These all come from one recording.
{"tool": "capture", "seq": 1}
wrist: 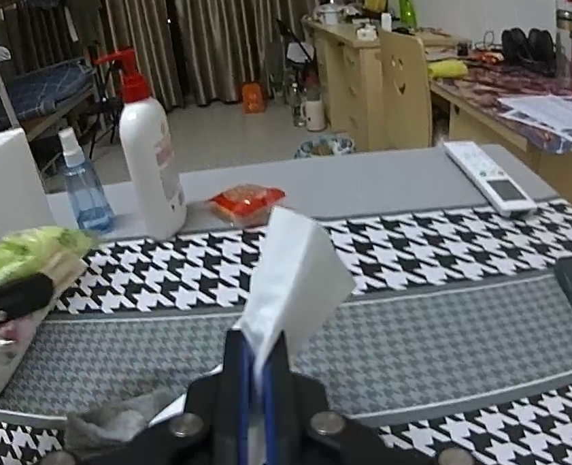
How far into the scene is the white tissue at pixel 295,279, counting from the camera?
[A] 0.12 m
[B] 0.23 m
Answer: A
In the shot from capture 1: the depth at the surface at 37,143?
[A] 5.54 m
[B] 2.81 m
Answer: B
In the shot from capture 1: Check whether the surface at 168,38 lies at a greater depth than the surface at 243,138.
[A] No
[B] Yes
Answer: B
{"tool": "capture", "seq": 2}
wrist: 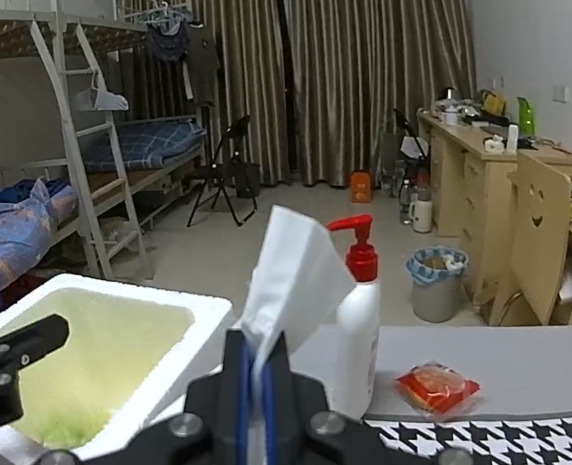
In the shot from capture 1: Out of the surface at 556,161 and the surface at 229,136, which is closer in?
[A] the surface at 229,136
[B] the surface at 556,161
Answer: B
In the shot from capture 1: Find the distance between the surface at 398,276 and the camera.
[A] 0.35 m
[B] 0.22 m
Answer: A
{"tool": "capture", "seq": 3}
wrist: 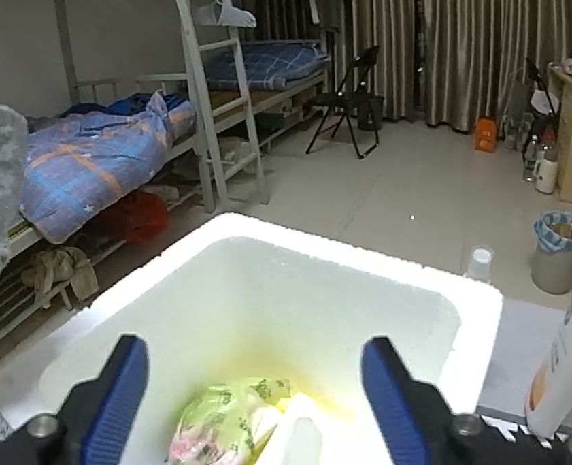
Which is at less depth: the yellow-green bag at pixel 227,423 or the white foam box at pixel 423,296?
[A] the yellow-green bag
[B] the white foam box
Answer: B
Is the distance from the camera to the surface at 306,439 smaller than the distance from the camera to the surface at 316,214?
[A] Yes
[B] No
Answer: A
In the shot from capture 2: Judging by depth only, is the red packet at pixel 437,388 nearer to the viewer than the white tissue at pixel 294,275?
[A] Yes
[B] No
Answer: B
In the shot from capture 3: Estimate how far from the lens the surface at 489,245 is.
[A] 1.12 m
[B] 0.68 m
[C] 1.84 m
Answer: C
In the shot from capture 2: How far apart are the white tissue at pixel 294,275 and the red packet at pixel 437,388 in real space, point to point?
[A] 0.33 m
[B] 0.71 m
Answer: A
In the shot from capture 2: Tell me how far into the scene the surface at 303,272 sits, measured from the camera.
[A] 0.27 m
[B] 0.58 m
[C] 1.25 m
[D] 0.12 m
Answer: D
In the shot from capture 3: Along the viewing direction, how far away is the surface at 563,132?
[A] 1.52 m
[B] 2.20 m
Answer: B
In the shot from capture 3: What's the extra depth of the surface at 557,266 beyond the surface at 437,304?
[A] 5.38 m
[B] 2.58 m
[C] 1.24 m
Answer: C
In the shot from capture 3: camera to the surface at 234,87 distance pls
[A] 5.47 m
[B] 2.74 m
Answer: B
